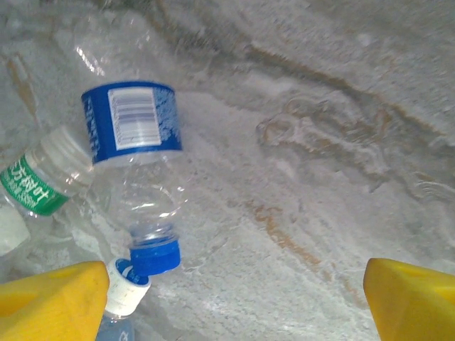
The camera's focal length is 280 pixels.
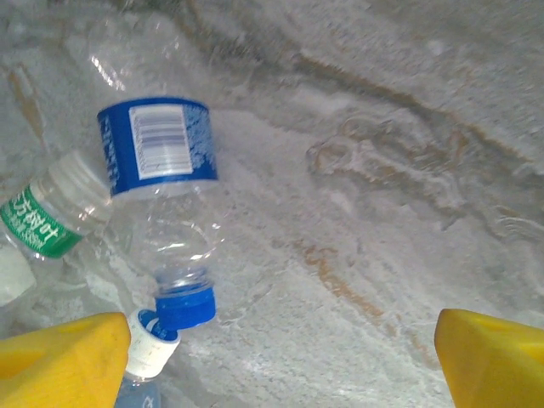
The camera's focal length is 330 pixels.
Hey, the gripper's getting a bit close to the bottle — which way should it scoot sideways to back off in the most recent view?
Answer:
Right
